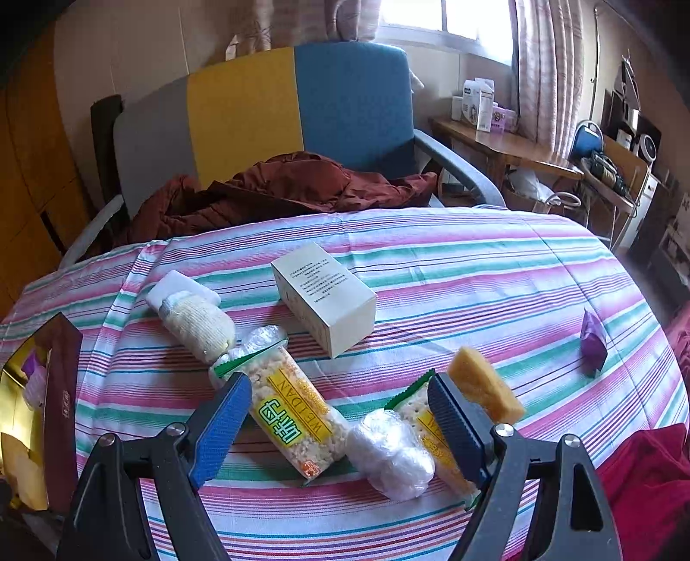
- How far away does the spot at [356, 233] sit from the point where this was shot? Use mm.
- 354 mm, roughly.
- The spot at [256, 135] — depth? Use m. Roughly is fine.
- About 0.70 m.
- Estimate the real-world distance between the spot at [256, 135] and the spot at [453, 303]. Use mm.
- Best guess: 794 mm.
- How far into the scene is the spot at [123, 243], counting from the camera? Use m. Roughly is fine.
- Its depth is about 0.46 m.
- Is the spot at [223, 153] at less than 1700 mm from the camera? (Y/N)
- Y.
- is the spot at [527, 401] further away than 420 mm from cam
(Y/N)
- N.
